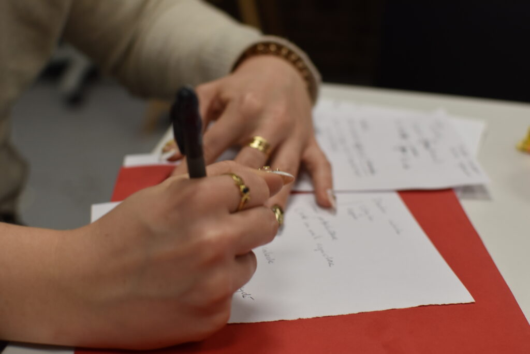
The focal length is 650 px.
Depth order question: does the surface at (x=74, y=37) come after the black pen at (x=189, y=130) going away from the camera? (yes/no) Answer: yes
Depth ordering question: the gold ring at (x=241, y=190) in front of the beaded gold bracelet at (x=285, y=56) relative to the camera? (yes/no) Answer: yes
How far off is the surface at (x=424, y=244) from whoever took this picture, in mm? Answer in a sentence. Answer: The camera is separated from the surface at (x=424, y=244) by 474 mm.
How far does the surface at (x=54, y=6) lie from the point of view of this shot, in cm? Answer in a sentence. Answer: From the viewpoint of this photo, the surface at (x=54, y=6) is 60 cm away.
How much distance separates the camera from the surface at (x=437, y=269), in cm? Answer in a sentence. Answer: The camera sees the surface at (x=437, y=269) at a depth of 45 cm.
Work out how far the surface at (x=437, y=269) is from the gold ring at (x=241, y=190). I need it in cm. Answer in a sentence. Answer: The real-world distance between the surface at (x=437, y=269) and the gold ring at (x=241, y=190) is approximately 16 cm.
